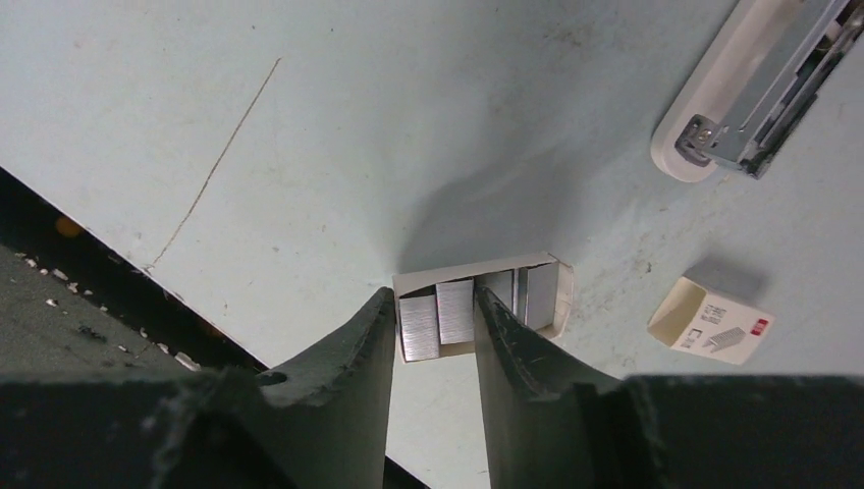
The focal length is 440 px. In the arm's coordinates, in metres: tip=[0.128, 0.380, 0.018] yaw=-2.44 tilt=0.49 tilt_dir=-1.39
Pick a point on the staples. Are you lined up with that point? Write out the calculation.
Staples: at (455, 311)
Spot straight below the gripper: (433, 297)
Offset right in the image ≈ 0.007 m
Offset up in the image ≈ -0.003 m
Image right, in the arm's axes = (cos(yaw), sin(yaw)) = (cos(-2.44), sin(-2.44)) = (-0.764, -0.645)
Image up, in the arm's axes = (-sin(yaw), cos(yaw)) = (0.645, -0.764)
Move = offset right · image right + offset up · image up = 0.007 · (-0.764, -0.645) + (-0.003) · (0.645, -0.764) = (-0.007, -0.002) m
Target = tip + move = (0.128, 0.380) + (-0.007, -0.002) = (0.121, 0.378) m
Length of the move = √((-0.007)² + (-0.002)²) = 0.007 m
Lined up (within 0.02 m)? 0.007 < 0.02, so yes
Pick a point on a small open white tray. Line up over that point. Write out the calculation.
Small open white tray: at (474, 267)
Spot straight below the gripper: (433, 297)
Offset right in the image ≈ 0.016 m
Offset up in the image ≈ 0.008 m
Image right, in the arm's axes = (cos(yaw), sin(yaw)) = (cos(-2.44), sin(-2.44)) = (-0.764, -0.645)
Image up, in the arm's axes = (-sin(yaw), cos(yaw)) = (0.645, -0.764)
Move = offset right · image right + offset up · image up = 0.016 · (-0.764, -0.645) + 0.008 · (0.645, -0.764) = (-0.007, -0.016) m
Target = tip + move = (0.128, 0.380) + (-0.007, -0.016) = (0.121, 0.364) m
Length of the move = √((-0.007)² + (-0.016)²) = 0.017 m
Lined up already (within 0.02 m)? 0.017 < 0.02, so yes
